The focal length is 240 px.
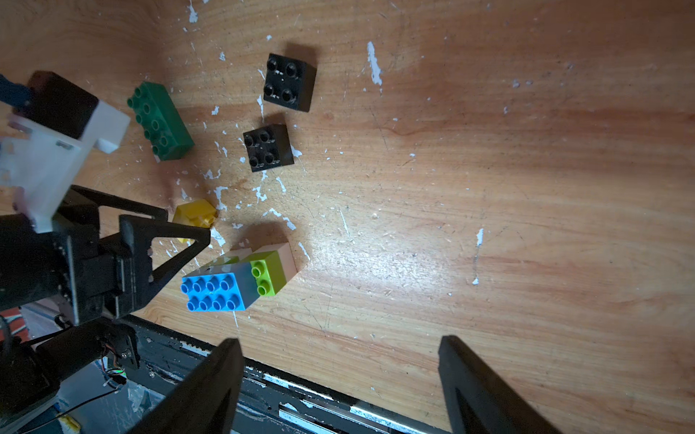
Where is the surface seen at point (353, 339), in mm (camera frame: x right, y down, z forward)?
(13, 118, 239)

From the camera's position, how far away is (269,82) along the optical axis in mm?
186

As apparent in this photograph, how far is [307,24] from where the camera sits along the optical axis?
18.6 centimetres

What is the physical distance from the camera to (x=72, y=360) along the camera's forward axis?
0.376 m

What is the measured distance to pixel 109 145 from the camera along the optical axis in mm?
179

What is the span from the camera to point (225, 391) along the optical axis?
84 mm

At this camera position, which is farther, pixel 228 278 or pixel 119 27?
pixel 119 27

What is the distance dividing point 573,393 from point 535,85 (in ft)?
0.682

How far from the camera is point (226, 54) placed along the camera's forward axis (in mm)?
216

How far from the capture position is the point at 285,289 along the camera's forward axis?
255mm

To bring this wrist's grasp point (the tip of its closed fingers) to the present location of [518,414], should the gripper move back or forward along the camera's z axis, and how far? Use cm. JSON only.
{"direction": "back", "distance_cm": 3.6}

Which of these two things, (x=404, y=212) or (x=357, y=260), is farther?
(x=357, y=260)

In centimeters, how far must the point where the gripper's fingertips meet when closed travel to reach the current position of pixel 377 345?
15.6

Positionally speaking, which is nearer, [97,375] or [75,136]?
[75,136]

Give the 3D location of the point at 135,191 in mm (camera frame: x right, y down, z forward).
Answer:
(-256, -23, 304)

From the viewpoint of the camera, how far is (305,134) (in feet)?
0.681

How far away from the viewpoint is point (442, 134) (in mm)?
171

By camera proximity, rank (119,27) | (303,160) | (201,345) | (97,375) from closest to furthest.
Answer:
(303,160) → (119,27) → (201,345) → (97,375)

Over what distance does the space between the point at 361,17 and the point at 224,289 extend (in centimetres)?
21.8

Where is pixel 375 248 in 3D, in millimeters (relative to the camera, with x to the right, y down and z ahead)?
(30, 29, 209)

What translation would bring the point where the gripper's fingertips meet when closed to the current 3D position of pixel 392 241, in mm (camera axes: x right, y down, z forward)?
(43, -27, 107)

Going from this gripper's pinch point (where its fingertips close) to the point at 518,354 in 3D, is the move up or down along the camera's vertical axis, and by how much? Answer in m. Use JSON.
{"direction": "down", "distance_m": 0.052}

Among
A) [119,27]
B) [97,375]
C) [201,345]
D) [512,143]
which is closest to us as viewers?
[512,143]

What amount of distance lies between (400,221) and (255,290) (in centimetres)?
13.4

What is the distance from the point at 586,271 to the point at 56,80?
363mm

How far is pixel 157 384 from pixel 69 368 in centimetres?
12.7

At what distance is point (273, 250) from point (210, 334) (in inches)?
7.34
